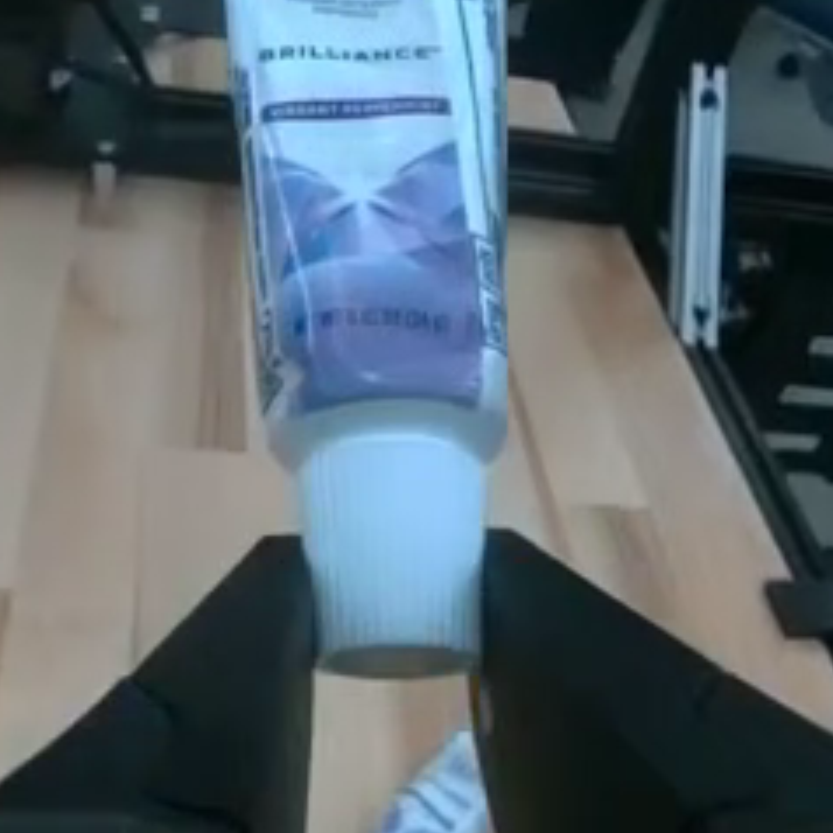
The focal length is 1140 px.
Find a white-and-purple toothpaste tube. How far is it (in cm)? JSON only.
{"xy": [365, 141], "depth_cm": 11.6}
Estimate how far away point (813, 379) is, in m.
0.751
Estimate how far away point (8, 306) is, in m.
0.538
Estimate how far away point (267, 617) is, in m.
0.084
